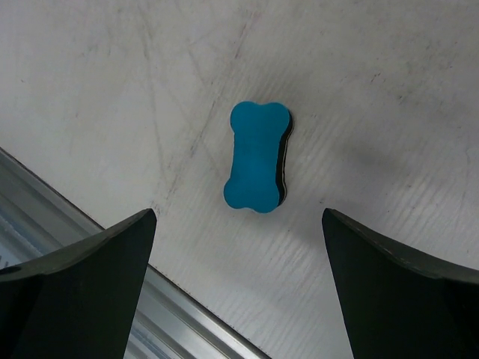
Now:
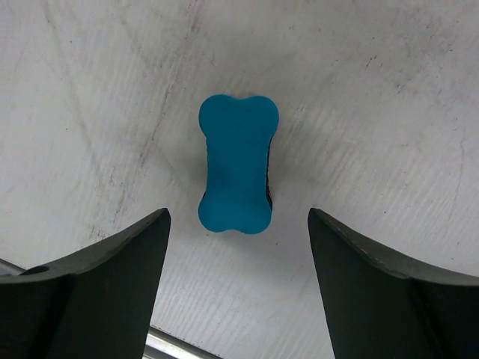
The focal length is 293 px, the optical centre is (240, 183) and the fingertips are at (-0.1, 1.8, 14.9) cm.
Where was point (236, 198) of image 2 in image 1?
[252, 182]
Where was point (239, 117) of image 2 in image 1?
[258, 118]
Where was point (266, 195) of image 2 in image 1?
[276, 181]
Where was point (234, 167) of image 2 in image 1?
[252, 157]
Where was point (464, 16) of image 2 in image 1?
[462, 37]
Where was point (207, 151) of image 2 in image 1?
[234, 144]
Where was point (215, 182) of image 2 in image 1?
[238, 169]
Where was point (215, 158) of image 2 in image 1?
[239, 149]
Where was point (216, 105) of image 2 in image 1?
[243, 109]
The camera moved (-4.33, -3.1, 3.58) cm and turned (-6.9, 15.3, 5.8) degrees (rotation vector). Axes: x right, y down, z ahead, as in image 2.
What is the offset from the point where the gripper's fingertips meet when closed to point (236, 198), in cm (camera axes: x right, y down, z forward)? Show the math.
Match in image 1: (252, 182)
Lens distortion: small
Corrected for the turn = (252, 182) rotated by (6.9, -15.3, -5.8) degrees = (170, 149)
Disparity in x = 170 - 236 = -66 px
Pixels from centre = 170 - 240 = -70 px
Depth = (focal length * move right - pixels from centre * move ahead) / disparity = (293 * (-4.33) - (-70) * 3.58) / (-66) = (-1268.69 - (-250.6)) / (-66) = -1018.09 / (-66) = 15.4 cm
Right of the camera = (x - centre x) * depth / focal length = (236 - 240) * 15.4 / 293 = -0.2 cm
Down from the camera = (y - centre y) * depth / focal length = (198 - 183) * 15.4 / 293 = 0.8 cm
Offset = (right, down, depth) - fingertips = (-0.2, 0.8, 15.4) - (-0.1, 1.8, 14.9) = (-0.1, -1.0, 0.5) cm
Between the fingers? maybe
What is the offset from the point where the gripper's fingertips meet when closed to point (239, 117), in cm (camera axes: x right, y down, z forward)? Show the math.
Match in image 1: (258, 118)
Lens distortion: small
Corrected for the turn = (258, 118) rotated by (6.9, -15.3, -5.8) degrees = (169, 80)
Disparity in x = 169 - 239 = -70 px
Pixels from centre = 169 - 240 = -71 px
Depth = (focal length * move right - pixels from centre * move ahead) / disparity = (293 * (-4.33) - (-71) * 3.58) / (-70) = (-1268.69 - (-254.18)) / (-70) = -1014.51 / (-70) = 14.5 cm
Right of the camera = (x - centre x) * depth / focal length = (239 - 240) * 14.5 / 293 = 0.0 cm
Down from the camera = (y - centre y) * depth / focal length = (117 - 183) * 14.5 / 293 = -3.3 cm
Offset = (right, down, depth) - fingertips = (0.0, -3.3, 14.5) - (-0.1, 1.8, 14.9) = (0.1, -5.1, -0.4) cm
Between the fingers? no
